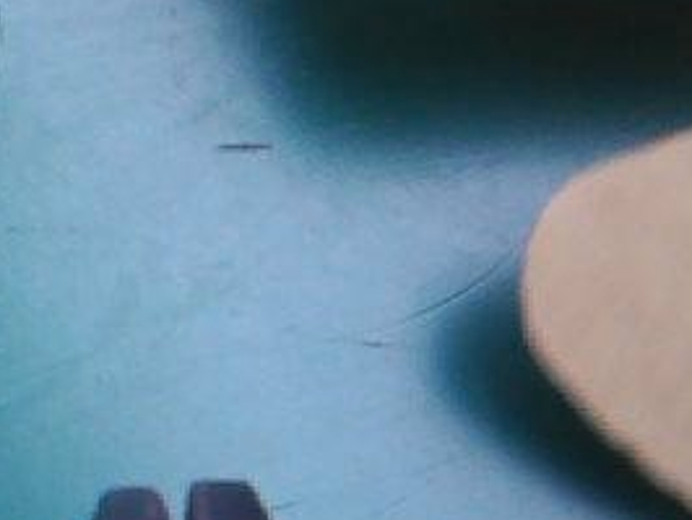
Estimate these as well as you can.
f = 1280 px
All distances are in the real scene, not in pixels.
Distance (the spot at pixel (459, 464), the spot at pixel (422, 484))	0.007 m
the spot at pixel (243, 87)–the spot at pixel (37, 505) distance	0.082 m
real distance the spot at pixel (11, 97) to the spot at pixel (407, 172)	0.072 m
estimated depth of the spot at pixel (11, 97)	0.224 m
the spot at pixel (459, 464) z distance from camera	0.221 m
depth reading for the spot at pixel (37, 505)	0.208 m
distance from camera to the spot at pixel (422, 484)	0.220 m
depth at the spot at pixel (474, 55)	0.239 m
